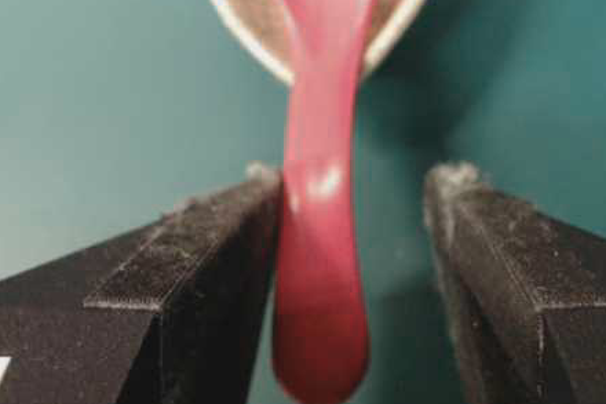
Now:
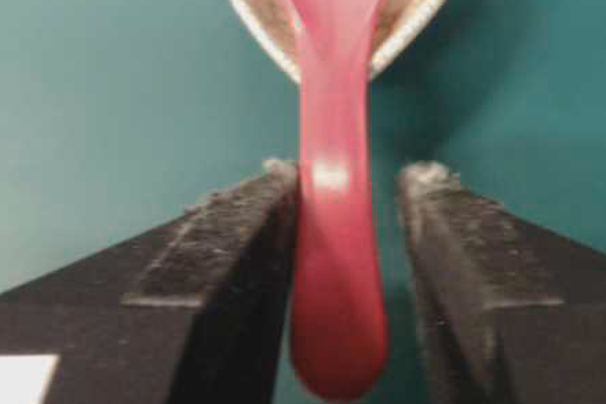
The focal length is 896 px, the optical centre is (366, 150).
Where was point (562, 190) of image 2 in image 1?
[576, 168]
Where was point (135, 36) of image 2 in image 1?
[132, 61]
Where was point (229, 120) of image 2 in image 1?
[230, 135]
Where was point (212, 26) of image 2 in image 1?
[206, 41]
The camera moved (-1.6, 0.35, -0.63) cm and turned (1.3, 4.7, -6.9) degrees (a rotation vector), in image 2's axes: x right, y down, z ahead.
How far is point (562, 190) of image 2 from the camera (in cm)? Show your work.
In image 1: (576, 168)
Lens distortion: small
Corrected for the turn = (576, 168) rotated by (-1.3, -4.7, 6.9) degrees = (495, 208)
Parallax in x = 495 - 562 = -67 px
Pixels from centre = 495 - 366 = 129 px
Depth = (focal length * move right - pixels from centre * move ahead) / parallax = (896 * (-1.6) - 129 * (-0.63)) / (-67) = (-1433.6 - (-81.27)) / (-67) = -1352.33 / (-67) = 20.2 cm
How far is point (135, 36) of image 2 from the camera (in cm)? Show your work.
In image 1: (132, 61)
Lens distortion: small
Corrected for the turn = (132, 61) rotated by (-1.3, -4.7, 6.9) degrees = (64, 47)
Parallax in x = 64 - 135 = -71 px
Pixels from centre = 64 - 366 = -302 px
Depth = (focal length * move right - pixels from centre * move ahead) / parallax = (896 * (-1.6) - (-302) * (-0.63)) / (-71) = (-1433.6 - 190.26) / (-71) = -1623.86 / (-71) = 22.9 cm
